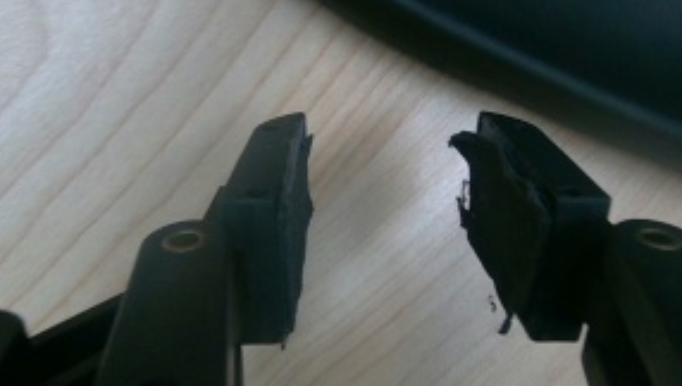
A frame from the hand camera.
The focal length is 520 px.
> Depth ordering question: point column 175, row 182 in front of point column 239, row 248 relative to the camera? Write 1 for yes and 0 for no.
0
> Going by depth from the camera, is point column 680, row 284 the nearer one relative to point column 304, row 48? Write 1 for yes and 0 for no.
1
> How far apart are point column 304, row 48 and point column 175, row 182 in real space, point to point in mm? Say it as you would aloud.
forty-six millimetres
